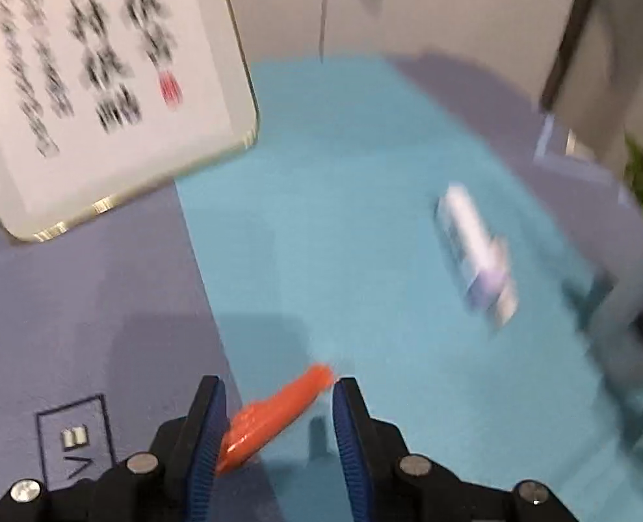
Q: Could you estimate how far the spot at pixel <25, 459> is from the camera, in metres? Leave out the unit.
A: 0.13
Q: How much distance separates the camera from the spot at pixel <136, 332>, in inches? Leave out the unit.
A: 7
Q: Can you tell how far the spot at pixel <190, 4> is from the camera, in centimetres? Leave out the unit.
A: 22
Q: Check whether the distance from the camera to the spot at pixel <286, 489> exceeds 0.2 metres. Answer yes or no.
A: No
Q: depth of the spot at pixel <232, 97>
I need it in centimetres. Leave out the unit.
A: 26
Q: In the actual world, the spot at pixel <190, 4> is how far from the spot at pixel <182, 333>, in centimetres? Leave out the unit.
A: 21
